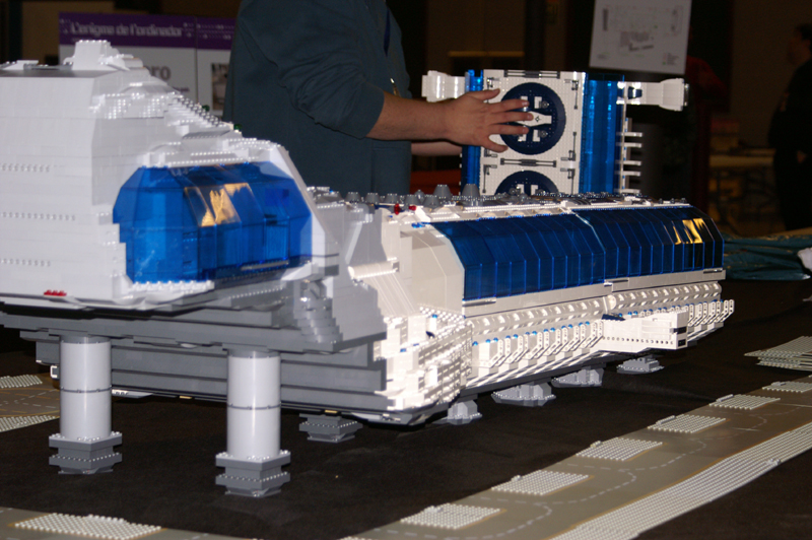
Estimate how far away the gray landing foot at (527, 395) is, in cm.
311.8
